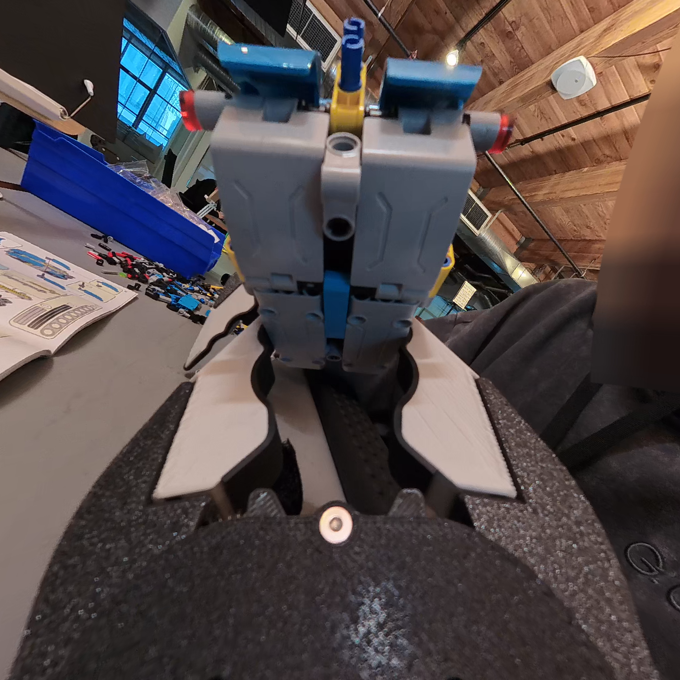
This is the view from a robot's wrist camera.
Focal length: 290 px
What's the depth of the grey table located at [92, 404] in this frame in cm? Roughly is fine.
Answer: 19 cm
what depth is the spot at [594, 107] at
(in cm) Roughly is fine.
Answer: 249 cm
The spot at [443, 20] is how far from the grey table located at [92, 404] in cm? Roughly is fine.
Answer: 396 cm
Tell me the distance from the viewpoint to the spot at [443, 20]. (in cm) Roughly is fine.
Answer: 259 cm
Compute the depth of the spot at [493, 41] in camera coordinates. (in cm) Roughly is fine.
Answer: 253 cm
farther from camera: the spot at [9, 229] than the spot at [207, 566]? Write 1 for yes and 0 for no.
Answer: 1
please estimate depth for the spot at [357, 501]
(in cm) Roughly is fine.
Answer: 26 cm
